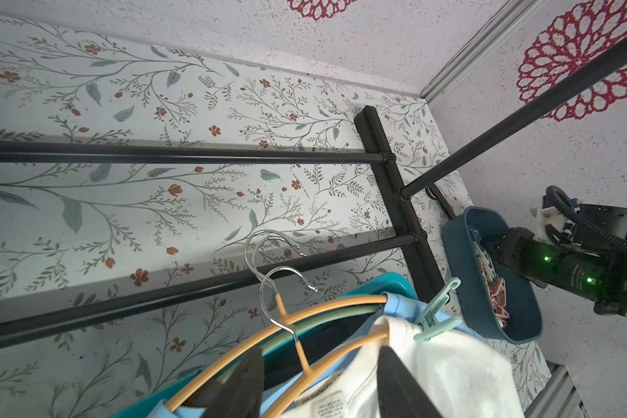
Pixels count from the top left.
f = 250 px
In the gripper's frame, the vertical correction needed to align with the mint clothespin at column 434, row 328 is 11 cm down.
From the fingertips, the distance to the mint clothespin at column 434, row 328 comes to 19 cm.
